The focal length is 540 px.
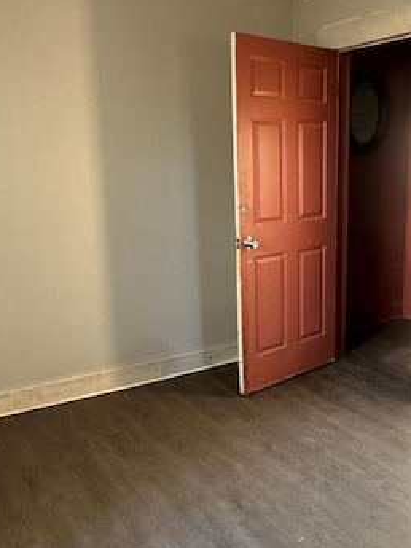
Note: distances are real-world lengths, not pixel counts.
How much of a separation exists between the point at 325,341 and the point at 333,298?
30 cm

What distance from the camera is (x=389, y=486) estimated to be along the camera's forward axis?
7.33 feet

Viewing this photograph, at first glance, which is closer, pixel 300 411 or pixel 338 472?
pixel 338 472

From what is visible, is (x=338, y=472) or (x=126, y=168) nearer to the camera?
(x=338, y=472)

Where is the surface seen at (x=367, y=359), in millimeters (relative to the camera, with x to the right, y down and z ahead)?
(1157, 594, 3663)

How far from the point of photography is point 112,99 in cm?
321

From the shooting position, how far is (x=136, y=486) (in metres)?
2.43

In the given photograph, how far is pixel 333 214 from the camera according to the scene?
348 centimetres

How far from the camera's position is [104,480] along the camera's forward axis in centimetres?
249

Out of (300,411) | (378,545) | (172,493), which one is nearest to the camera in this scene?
(378,545)

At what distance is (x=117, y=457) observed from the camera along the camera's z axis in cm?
266

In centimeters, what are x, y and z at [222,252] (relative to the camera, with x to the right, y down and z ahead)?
(15, -15, 367)

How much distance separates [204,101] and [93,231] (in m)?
1.08

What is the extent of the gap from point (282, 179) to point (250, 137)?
34 cm

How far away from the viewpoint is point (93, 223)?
327 cm

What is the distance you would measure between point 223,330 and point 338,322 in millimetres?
791

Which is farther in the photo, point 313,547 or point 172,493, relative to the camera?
point 172,493

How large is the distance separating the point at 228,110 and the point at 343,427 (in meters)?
2.10

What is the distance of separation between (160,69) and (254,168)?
0.86 meters

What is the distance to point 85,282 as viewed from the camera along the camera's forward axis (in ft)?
10.8

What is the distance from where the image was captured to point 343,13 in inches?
127

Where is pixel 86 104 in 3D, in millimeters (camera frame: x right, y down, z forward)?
(-623, -951, 3150)

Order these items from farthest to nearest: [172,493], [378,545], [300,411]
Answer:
[300,411]
[172,493]
[378,545]
